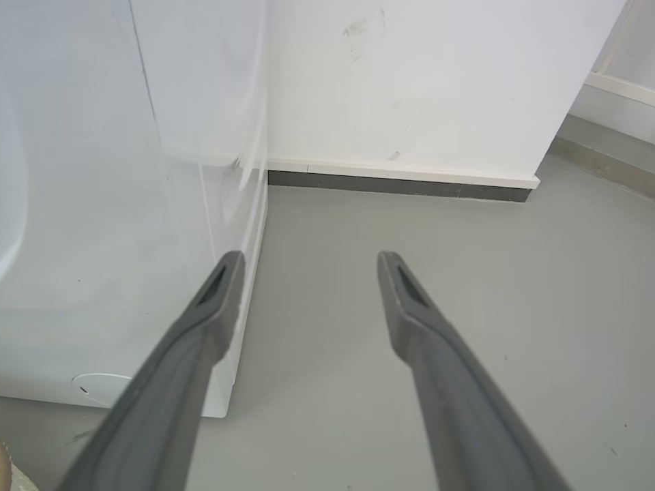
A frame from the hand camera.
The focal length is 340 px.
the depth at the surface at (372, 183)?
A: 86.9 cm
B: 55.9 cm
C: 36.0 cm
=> A: 86.9 cm
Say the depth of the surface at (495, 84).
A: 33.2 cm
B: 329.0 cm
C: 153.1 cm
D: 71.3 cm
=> D: 71.3 cm
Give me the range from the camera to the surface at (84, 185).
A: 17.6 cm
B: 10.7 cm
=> A: 17.6 cm
